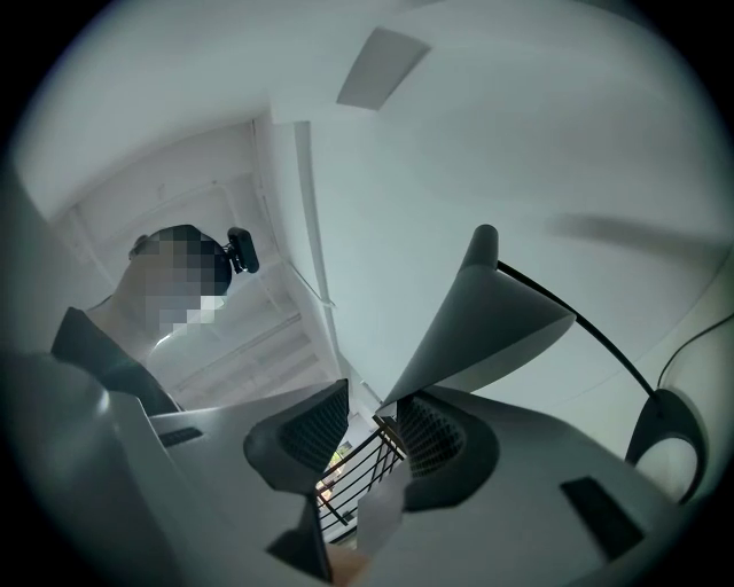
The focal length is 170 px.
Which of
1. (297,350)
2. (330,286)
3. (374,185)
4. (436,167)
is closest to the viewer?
(436,167)

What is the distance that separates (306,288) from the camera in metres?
1.602

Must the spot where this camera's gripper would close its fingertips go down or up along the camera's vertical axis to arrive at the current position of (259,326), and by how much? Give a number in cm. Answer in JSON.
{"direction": "down", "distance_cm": 44.6}

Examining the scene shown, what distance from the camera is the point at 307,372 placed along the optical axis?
4.194m

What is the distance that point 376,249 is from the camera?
0.643 metres

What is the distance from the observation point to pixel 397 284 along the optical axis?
0.644 m

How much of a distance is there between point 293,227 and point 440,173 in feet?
3.611

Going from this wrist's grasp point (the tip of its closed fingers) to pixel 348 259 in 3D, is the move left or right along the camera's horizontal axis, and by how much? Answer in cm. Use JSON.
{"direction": "left", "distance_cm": 10.8}

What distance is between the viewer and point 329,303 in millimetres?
1370

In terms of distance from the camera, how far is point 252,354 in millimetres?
2755

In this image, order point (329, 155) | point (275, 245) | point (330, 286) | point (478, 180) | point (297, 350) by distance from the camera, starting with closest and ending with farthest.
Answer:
point (478, 180) < point (329, 155) < point (330, 286) < point (275, 245) < point (297, 350)

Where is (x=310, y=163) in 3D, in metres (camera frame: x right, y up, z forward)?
(-0.296, 0.645, 0.692)

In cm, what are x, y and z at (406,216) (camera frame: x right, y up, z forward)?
(10.2, 22.9, 46.4)

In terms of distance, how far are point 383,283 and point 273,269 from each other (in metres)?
1.934

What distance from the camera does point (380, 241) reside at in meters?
0.605

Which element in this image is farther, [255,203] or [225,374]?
[225,374]

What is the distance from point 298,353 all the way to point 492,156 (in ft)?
13.840

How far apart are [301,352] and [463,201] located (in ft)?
13.429

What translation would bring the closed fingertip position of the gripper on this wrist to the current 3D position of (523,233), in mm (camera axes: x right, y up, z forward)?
(302, 174, 152)

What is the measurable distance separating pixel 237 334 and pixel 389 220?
290.7 cm

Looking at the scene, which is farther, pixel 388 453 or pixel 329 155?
pixel 388 453

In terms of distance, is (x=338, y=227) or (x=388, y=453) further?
(x=388, y=453)

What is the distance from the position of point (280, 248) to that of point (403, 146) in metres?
1.781

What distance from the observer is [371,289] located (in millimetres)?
817

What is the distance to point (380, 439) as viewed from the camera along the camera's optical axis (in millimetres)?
2370

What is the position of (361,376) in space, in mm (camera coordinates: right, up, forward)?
(-106, -933, 1880)

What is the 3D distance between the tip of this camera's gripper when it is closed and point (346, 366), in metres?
2.812
